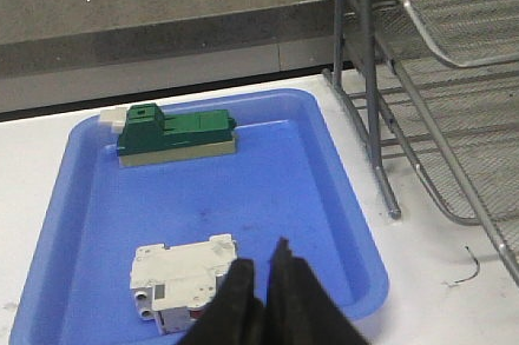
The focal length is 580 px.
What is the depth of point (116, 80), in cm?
69.7
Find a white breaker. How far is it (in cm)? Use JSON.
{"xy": [177, 279], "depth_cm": 40.7}
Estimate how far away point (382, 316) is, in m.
0.413
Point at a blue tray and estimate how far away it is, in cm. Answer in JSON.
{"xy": [284, 185], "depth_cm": 54.0}
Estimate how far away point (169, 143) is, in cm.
58.0
